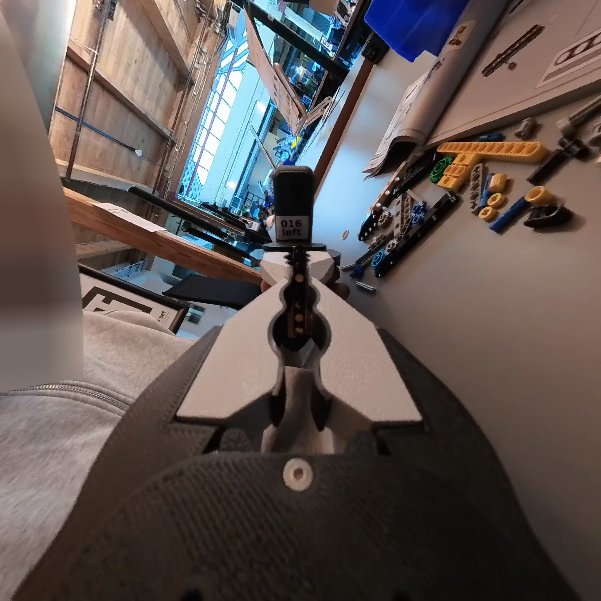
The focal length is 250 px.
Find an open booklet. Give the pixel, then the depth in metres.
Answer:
(400, 130), 0.244 metres

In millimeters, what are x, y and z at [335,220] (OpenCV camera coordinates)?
(64, -147, 464)

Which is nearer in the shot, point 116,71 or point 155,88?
point 116,71

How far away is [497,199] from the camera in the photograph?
0.146m

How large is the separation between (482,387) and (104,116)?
205.09 inches

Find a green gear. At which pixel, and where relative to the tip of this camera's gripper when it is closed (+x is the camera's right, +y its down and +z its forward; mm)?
[441,169], offset (114, -91, 50)

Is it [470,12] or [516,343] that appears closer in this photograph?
[516,343]

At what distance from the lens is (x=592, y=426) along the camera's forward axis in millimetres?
82

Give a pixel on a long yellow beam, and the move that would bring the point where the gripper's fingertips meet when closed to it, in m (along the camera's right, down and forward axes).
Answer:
[494, 151], offset (0.121, -0.078, 0.004)

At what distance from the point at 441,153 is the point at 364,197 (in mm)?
158

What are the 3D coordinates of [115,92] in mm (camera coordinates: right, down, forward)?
(-2579, -2893, 3512)

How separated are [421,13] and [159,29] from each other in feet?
18.573

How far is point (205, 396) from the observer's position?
0.069 meters

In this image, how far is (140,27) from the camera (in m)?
3.543

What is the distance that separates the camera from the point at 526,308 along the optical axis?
0.371 ft

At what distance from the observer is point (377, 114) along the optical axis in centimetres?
47.9

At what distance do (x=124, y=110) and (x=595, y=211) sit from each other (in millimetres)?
5558

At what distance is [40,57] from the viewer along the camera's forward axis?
171.3 centimetres

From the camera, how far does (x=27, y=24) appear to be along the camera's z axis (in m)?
1.630

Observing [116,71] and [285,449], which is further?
[116,71]
